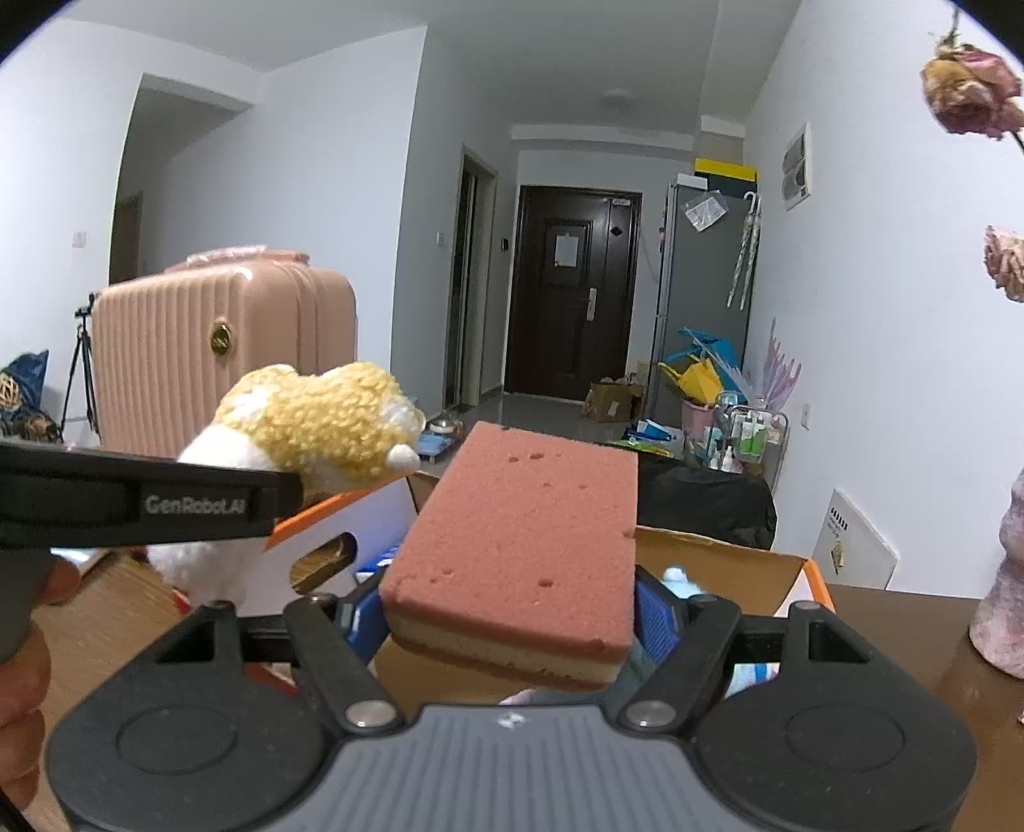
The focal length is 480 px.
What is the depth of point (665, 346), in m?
2.633
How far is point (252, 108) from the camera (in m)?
2.285
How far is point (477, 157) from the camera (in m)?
3.122
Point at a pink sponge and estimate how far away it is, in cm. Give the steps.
Pixel: (510, 576)
Edges: (409, 533), (633, 578)
Apparent span = sqrt((633 - 409)**2 + (578 - 533)**2) = 228 px
True span ~ 6.2 cm
Distance from the camera = focal length * true span / apparent span = 480 * 6.2 / 228 = 13.1 cm
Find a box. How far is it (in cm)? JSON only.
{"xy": [609, 400], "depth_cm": 401.4}
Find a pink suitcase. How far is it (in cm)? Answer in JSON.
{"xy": [176, 336], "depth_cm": 32.3}
